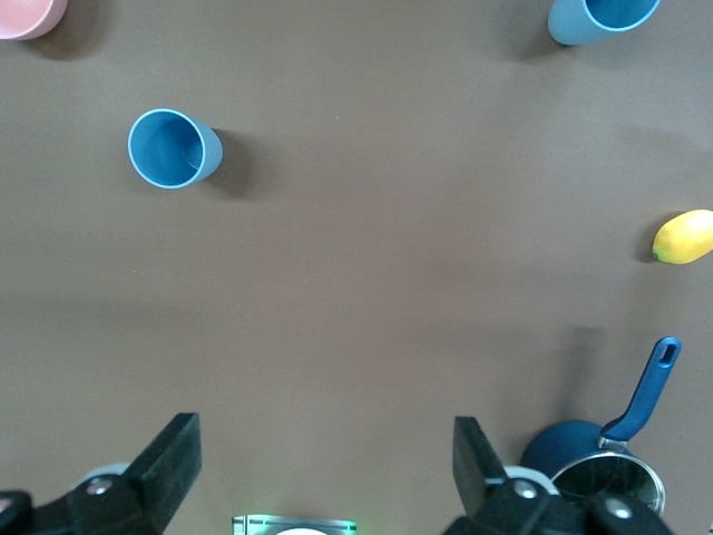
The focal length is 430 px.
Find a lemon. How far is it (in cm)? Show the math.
Position in the image: (684, 236)
Edge pixels: (682, 213), (682, 264)
Apparent span = 264 - 213 = 51 px
True span ≈ 6.5 cm
Distance = focal length · true span / apparent span = 430 · 6.5 / 51 = 54.8 cm
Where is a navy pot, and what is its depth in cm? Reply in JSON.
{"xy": [596, 463], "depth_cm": 55.8}
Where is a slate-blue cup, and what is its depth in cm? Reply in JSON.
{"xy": [175, 148], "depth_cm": 51.4}
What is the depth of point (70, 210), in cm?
55.5
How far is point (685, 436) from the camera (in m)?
0.653
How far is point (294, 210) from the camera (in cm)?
55.8
